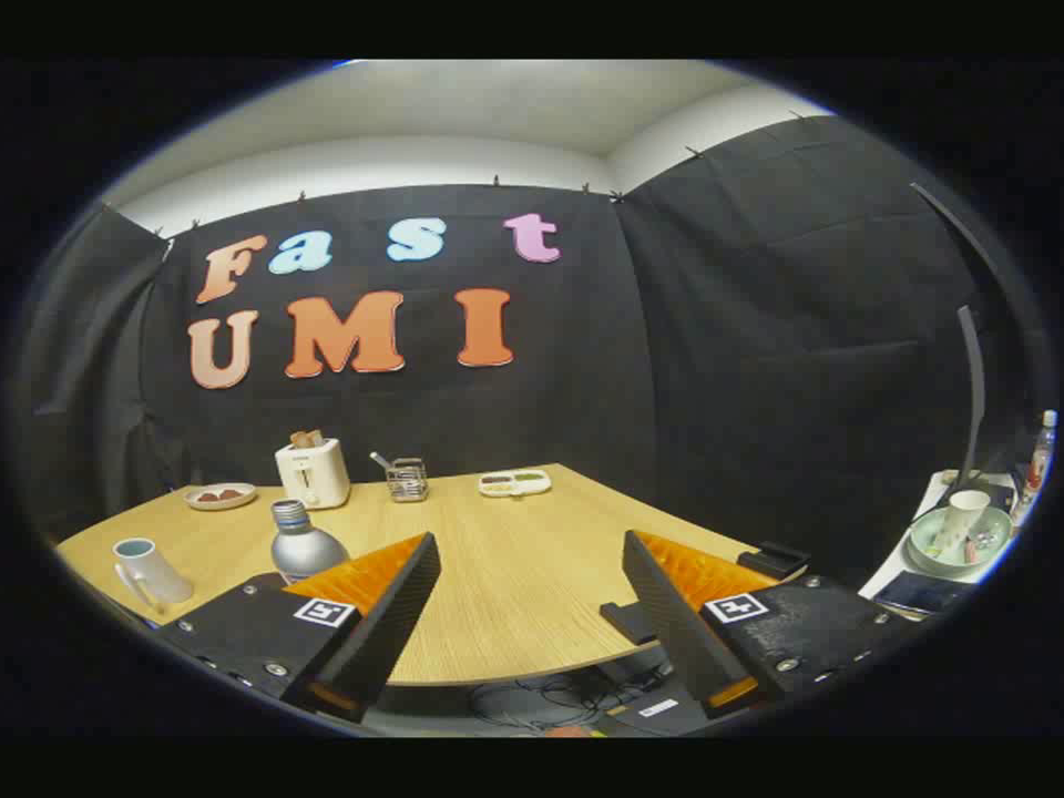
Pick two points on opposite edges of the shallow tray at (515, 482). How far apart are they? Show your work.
Actual span ≈ 18.4 cm
Edges: (477, 483), (551, 483)
Span in pixels = 551 - 477 = 74 px
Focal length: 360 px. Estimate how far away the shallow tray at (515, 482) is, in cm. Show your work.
Distance = focal length * actual span / span in pixels = 360 * 18.4 / 74 = 89.5 cm
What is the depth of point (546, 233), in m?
1.122
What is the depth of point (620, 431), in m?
1.166
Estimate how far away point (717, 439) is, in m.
0.968
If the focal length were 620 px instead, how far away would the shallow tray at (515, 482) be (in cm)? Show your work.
Distance = focal length * actual span / span in pixels = 620 * 18.4 / 74 = 154.2 cm
